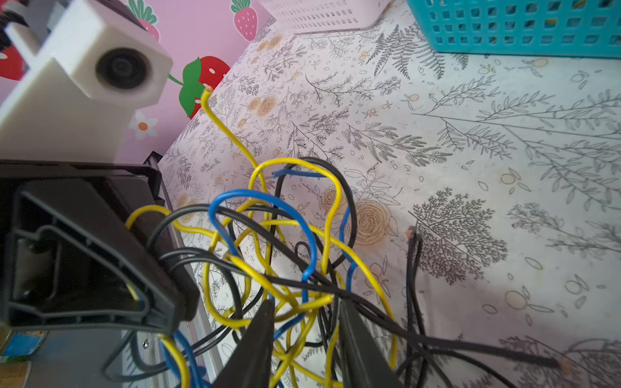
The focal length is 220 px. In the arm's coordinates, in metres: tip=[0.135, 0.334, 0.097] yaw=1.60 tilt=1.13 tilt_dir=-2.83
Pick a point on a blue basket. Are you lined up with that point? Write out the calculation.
Blue basket: pixel (531, 27)
Spot straight below the gripper: (307, 313)
Error right in the image: about 0.157 m
Error up in the image: about 0.157 m
Image right, in the arm's axes = (cos(yaw), sin(yaw)) = (cos(1.60), sin(1.60)) = (-0.029, 1.000)
Image up, in the arm's axes = (-sin(yaw), cos(yaw)) = (-1.000, -0.029)
Move = error right * image right + error up * image up = 0.157 * (-0.029, 1.000) + 0.157 * (-1.000, -0.029) = (-0.162, 0.152) m
Goal = tip + move = (0.135, 0.334) + (-0.162, 0.152) = (-0.027, 0.486) m
Distance to move = sqrt((-0.162)^2 + 0.152^2) = 0.222 m
Lined up (within 0.02 m)? 0.222 >= 0.02, so no
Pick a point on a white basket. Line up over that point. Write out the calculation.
White basket: pixel (302, 16)
Spot straight below the gripper: (307, 313)
Error right in the image: about -0.019 m
Error up in the image: about 0.386 m
Image right, in the arm's axes = (cos(yaw), sin(yaw)) = (cos(1.60), sin(1.60)) = (-0.029, 1.000)
Image up, in the arm's axes = (-sin(yaw), cos(yaw)) = (-1.000, -0.029)
Move = error right * image right + error up * image up = -0.019 * (-0.029, 1.000) + 0.386 * (-1.000, -0.029) = (-0.385, -0.030) m
Goal = tip + move = (0.135, 0.334) + (-0.385, -0.030) = (-0.250, 0.304) m
Distance to move = sqrt((-0.385)^2 + (-0.030)^2) = 0.386 m
Lined up already (within 0.02 m)? 0.386 >= 0.02, so no
